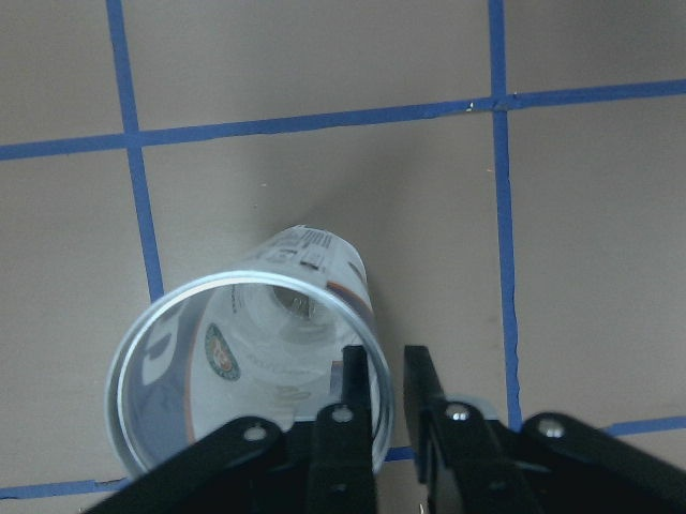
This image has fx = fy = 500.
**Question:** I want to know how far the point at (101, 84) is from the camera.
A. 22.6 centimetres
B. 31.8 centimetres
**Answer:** B

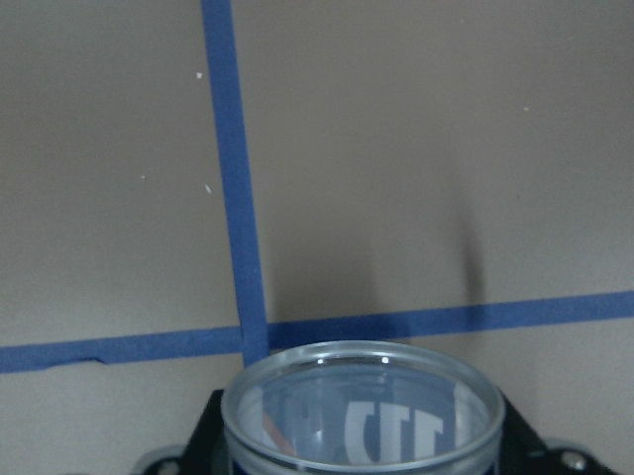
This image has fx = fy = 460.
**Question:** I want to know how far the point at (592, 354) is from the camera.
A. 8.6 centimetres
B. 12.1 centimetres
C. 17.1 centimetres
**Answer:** C

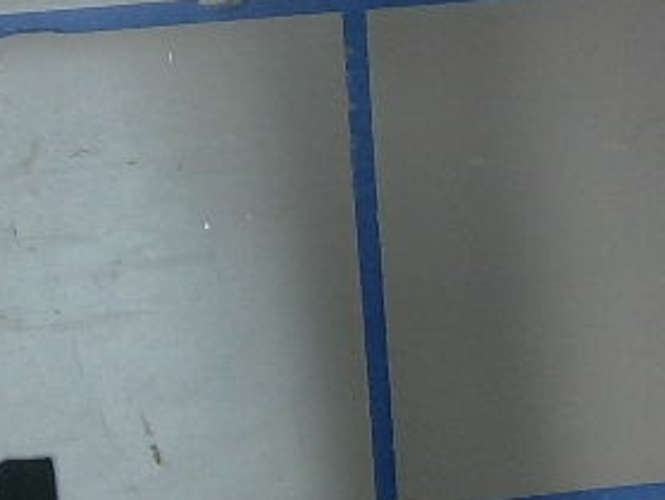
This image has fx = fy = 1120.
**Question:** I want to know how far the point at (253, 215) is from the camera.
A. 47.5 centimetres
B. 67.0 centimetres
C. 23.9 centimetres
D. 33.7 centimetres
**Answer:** A

